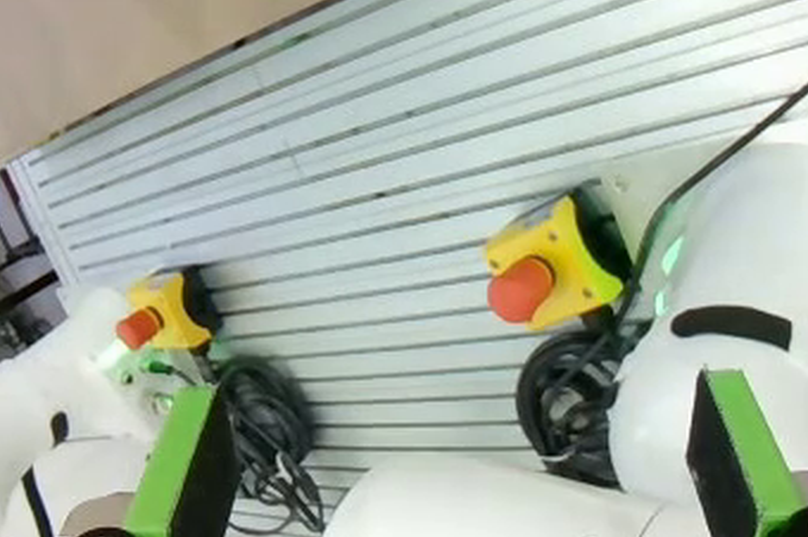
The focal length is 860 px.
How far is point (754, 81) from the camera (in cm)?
54.0
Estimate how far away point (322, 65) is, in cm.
71.9
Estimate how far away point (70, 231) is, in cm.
103.8
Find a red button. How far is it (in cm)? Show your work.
Location: (526, 283)
Edges: (499, 316), (539, 260)
Size in pixels = sqrt((539 - 499)^2 + (316 - 260)^2) = 69 px
Physical size: about 4.8 cm
Depth = focal length * physical size / size in pixels = 860 * 4.8 / 69 = 59.8 cm
